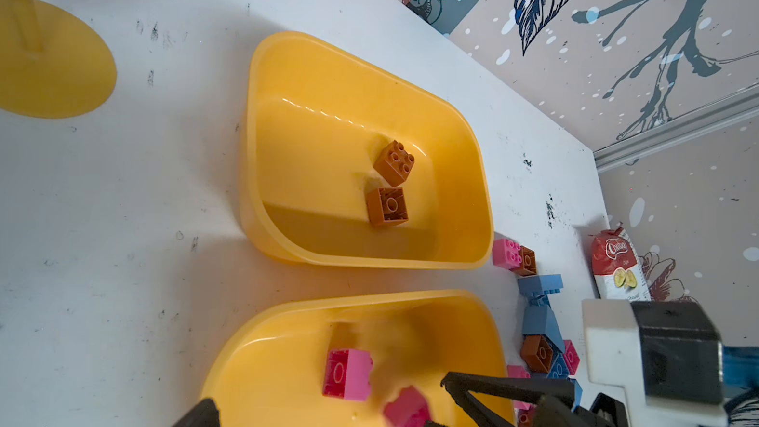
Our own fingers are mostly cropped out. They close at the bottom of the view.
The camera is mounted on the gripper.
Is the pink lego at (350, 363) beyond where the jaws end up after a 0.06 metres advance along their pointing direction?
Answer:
yes
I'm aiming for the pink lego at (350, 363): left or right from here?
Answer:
The answer is left.
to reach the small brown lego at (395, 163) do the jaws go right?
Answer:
yes
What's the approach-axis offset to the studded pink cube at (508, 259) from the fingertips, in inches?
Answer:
Close to 11.6 inches.
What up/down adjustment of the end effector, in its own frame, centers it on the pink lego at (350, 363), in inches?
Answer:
The gripper should go 3.8 inches down.
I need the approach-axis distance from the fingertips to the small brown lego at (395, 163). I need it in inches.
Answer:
I'd say 10.2 inches.
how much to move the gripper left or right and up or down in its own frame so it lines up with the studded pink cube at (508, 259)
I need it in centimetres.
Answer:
Shift 17.2 centimetres right and 13.6 centimetres down.
